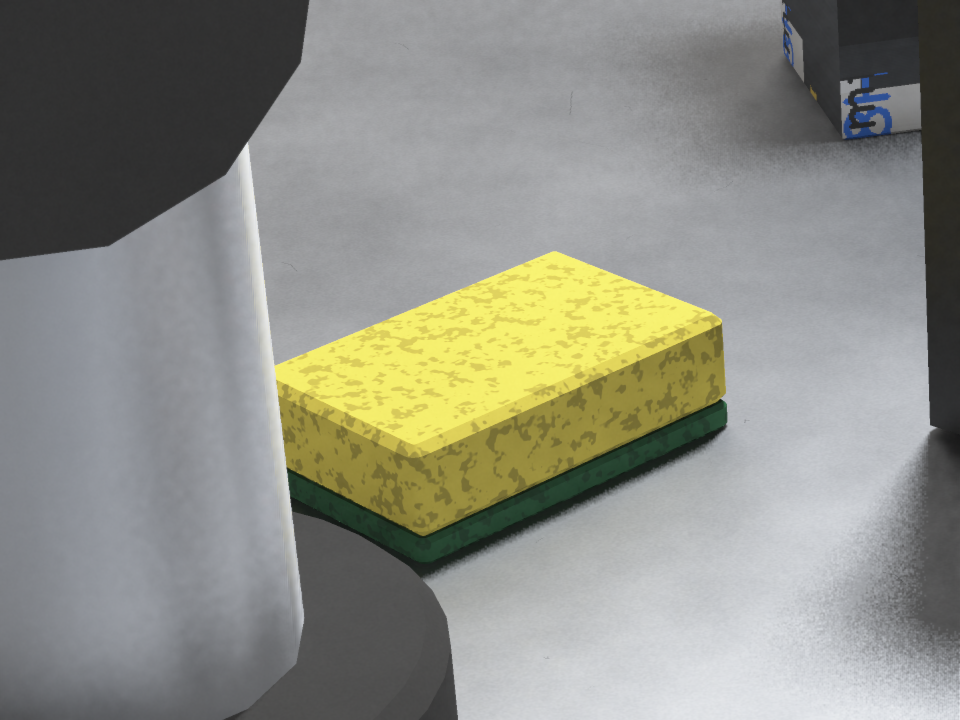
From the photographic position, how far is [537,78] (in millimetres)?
949

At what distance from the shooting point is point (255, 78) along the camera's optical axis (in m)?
0.513

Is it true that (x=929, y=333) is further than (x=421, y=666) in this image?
Yes

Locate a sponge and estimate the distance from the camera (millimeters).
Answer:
(497, 403), 702 millimeters

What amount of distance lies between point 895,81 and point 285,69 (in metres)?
0.395

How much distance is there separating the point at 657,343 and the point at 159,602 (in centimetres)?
18.8

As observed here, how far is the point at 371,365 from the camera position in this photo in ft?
2.374

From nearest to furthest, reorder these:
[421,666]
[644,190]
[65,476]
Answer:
[65,476] → [421,666] → [644,190]

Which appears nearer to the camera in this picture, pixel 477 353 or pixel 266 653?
pixel 266 653

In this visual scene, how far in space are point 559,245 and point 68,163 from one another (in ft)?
1.109

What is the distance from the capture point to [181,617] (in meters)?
0.569

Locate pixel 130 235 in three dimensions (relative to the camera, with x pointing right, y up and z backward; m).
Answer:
(-0.055, 0.020, -0.540)

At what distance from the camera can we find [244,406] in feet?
1.867

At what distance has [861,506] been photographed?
0.706 m

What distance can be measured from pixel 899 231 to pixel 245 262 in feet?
0.998

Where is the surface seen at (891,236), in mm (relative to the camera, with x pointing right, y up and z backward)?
(100, 30, -830)

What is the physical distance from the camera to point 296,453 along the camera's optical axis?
2.365 ft

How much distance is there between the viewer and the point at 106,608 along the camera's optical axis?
0.563m
